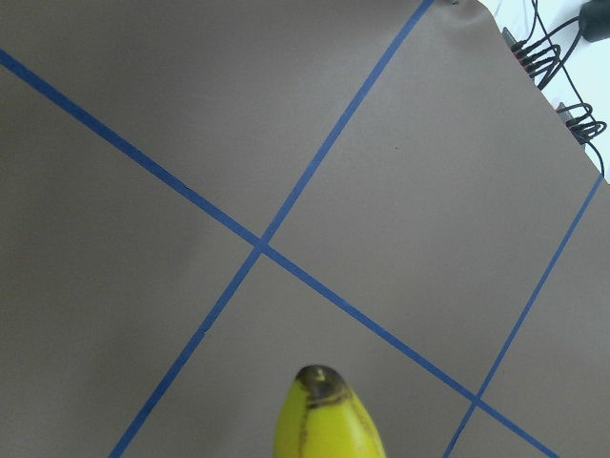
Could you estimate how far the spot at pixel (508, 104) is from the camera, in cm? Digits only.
58.5
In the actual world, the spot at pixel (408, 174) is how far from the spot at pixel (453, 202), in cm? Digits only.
7.9
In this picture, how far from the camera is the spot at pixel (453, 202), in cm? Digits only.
56.2
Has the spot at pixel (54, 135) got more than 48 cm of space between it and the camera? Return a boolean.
false
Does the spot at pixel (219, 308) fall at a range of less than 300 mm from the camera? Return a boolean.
false
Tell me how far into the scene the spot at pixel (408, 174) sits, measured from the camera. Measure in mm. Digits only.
529
